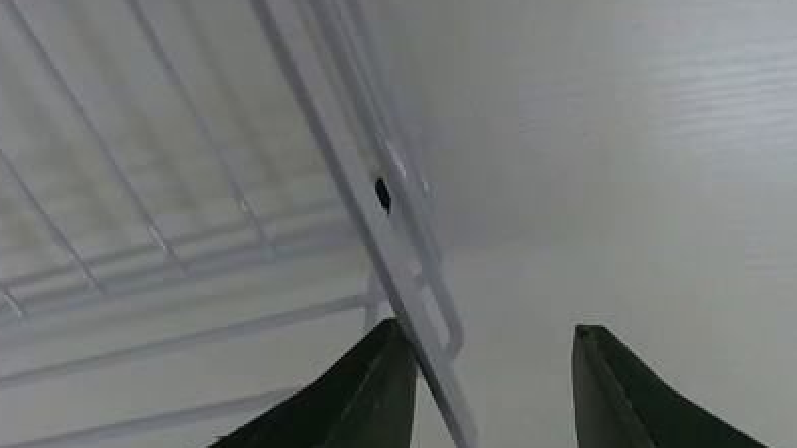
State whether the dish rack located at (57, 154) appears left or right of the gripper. From what I can see, left.
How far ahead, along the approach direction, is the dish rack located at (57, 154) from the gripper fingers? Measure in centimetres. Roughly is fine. 10 centimetres forward.
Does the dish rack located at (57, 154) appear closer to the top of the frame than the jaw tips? Yes.
